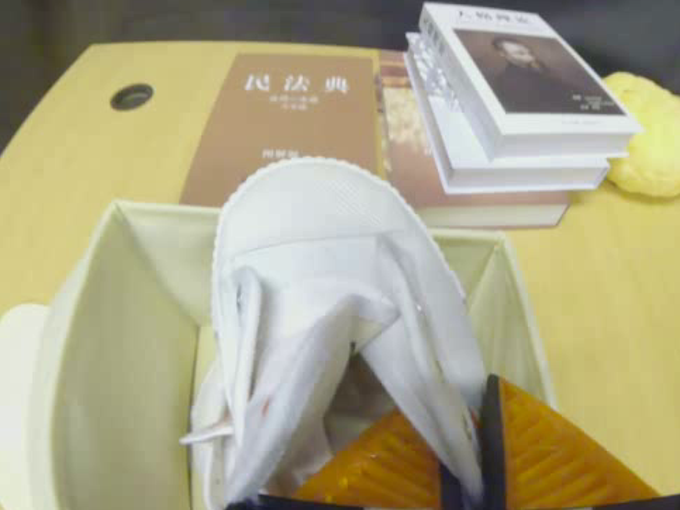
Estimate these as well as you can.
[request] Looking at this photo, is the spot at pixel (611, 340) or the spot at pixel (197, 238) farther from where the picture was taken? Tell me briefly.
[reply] It would be the spot at pixel (611, 340).
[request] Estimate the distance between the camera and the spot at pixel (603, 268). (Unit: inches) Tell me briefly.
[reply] 15.8 inches or so.
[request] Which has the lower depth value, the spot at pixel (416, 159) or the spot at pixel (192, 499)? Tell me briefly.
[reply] The spot at pixel (192, 499) is closer to the camera.
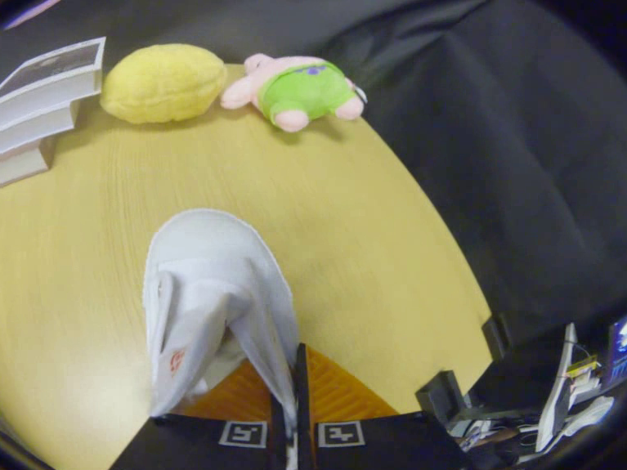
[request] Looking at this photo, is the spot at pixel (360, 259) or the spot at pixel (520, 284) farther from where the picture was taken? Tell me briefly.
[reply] It would be the spot at pixel (520, 284).
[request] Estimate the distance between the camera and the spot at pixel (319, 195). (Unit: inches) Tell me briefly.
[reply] 12.8 inches or so.
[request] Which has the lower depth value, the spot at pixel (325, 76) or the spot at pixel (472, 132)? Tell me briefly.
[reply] The spot at pixel (325, 76) is closer to the camera.
